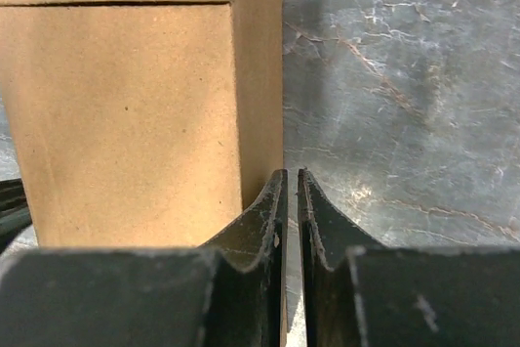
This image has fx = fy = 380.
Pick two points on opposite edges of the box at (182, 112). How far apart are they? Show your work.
Actual span ≈ 10.0 cm
Endpoints: (8, 120), (281, 109)
Span in pixels = √((281 - 8)² + (120 - 109)²) = 273 px
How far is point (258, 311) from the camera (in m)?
0.060
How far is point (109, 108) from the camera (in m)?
0.124
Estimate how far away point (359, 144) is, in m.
0.166
